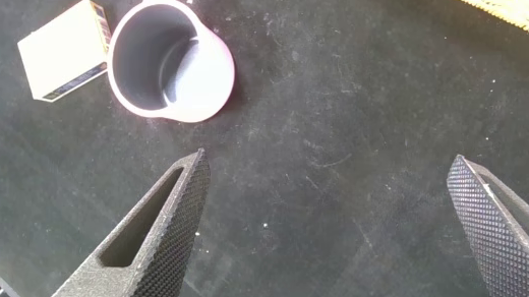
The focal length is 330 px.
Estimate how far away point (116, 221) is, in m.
0.32
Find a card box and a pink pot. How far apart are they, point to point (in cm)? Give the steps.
Card box: at (64, 49), depth: about 31.6 cm
Pink pot: at (172, 65), depth: about 30.3 cm
Offset in the image plane: about 11.2 cm
Depth offset = 31.6 - 30.3 = 1.3 cm
Total distance = sqrt(offset in the image plane^2 + depth offset^2) = sqrt(11.2^2 + 1.3^2) = 11.3 cm
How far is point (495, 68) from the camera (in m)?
0.23
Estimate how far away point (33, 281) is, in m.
0.36
